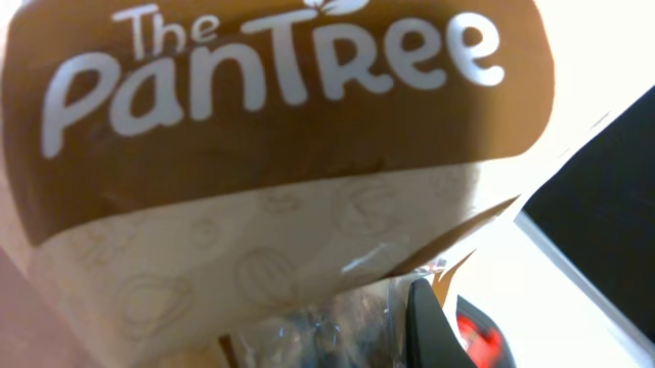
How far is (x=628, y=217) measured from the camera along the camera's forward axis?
62.5cm

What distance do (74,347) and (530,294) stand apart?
73.6cm

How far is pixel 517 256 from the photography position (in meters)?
0.581

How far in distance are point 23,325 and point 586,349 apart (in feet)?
3.320

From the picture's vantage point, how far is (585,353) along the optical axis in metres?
0.743

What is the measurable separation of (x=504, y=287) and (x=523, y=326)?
6.37 inches

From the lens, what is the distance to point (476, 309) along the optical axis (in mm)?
525

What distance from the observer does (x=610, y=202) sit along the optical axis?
2.047ft

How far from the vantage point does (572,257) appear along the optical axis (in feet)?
2.239

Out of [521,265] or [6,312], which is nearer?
[6,312]

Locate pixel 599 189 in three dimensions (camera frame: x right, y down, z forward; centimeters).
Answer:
(50.8, 1.0, 62.1)

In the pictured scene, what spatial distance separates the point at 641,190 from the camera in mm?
603

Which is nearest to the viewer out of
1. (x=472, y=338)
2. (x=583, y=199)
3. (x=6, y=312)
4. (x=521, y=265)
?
(x=6, y=312)

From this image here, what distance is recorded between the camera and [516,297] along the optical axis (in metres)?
0.647

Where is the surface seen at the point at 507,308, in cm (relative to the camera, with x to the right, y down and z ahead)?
(36.2, 25.4, 67.5)

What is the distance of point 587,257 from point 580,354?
253 mm

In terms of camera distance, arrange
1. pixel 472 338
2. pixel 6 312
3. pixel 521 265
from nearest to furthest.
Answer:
pixel 6 312, pixel 472 338, pixel 521 265

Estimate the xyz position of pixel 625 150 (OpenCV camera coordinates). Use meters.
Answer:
(0.524, -0.060, 0.583)

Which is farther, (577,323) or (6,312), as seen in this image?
(577,323)

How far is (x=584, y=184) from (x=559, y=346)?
0.384 metres

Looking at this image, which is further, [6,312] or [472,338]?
[472,338]

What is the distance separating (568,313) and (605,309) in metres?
0.074

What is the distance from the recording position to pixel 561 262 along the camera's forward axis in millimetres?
628
